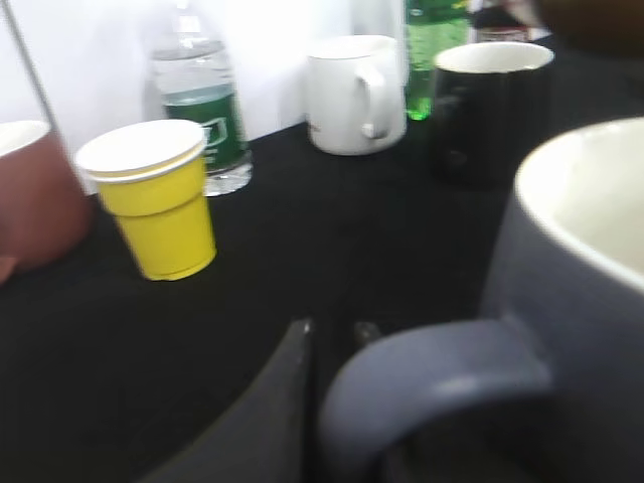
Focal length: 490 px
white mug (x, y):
x=352, y=93
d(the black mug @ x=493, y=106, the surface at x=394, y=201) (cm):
9.2
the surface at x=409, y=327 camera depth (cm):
24.8
